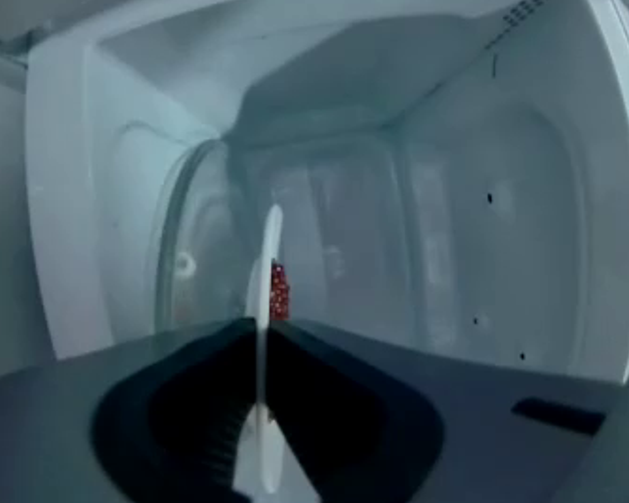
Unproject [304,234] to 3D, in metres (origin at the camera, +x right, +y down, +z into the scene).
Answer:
(-0.010, -0.017, 0.291)

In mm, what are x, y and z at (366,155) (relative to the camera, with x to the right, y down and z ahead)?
(53, -93, 271)

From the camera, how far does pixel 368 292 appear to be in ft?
1.011

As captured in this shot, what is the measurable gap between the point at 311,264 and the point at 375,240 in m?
0.069

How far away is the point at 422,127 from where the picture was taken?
0.213m

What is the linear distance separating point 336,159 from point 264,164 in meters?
0.072

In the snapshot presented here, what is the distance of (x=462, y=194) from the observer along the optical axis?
195mm

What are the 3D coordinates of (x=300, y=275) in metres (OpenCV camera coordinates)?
(-0.014, 0.026, 0.302)

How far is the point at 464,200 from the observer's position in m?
0.196

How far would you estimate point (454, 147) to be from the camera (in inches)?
7.29

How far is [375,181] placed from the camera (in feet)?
0.915

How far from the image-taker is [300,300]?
12.18 inches

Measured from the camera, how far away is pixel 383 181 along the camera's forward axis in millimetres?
279

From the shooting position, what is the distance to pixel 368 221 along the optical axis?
28.9cm
